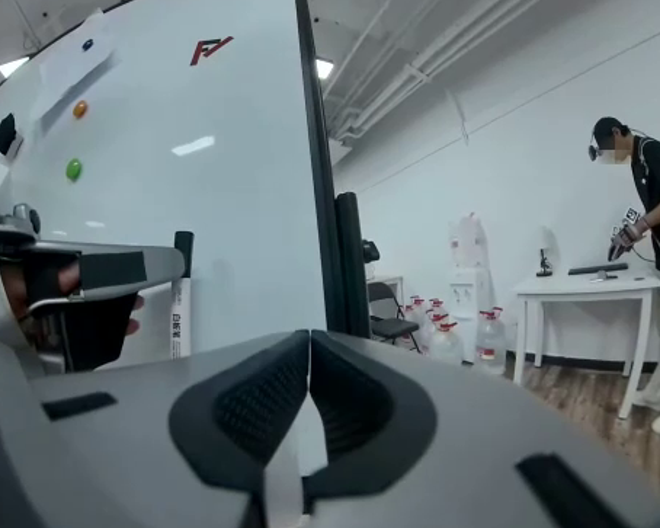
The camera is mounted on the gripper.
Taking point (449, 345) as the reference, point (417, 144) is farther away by 0.9 m.
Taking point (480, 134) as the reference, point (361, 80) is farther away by 0.5 m.
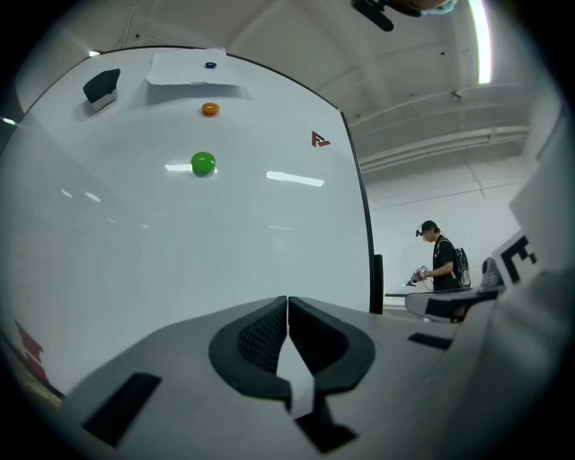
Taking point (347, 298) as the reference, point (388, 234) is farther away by 1.7 m.
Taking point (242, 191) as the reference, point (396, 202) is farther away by 1.8 m.
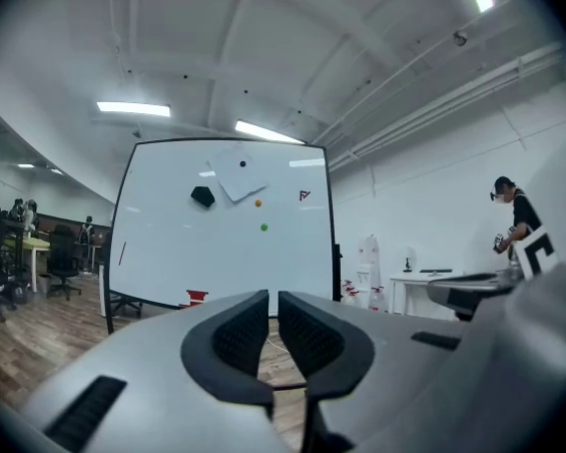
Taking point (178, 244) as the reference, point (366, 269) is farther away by 1.8 m.
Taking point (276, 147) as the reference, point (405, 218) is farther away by 1.3 m.
